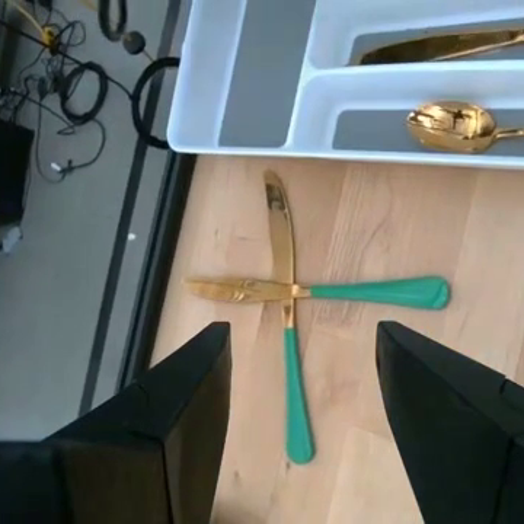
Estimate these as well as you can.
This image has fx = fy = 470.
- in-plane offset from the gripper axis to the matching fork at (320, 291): 32 millimetres to the right / 85 millimetres down
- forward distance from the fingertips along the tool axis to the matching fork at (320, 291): 234 millimetres
